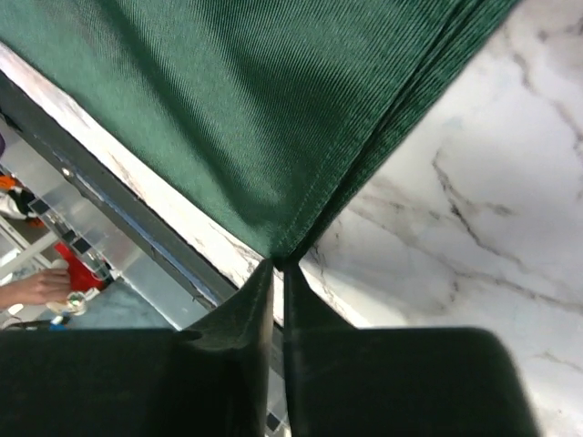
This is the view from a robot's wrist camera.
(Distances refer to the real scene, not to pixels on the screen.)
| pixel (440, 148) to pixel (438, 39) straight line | 2.4 centimeters |
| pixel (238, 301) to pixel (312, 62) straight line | 6.3 centimeters |
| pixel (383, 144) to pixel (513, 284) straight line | 4.9 centimeters |
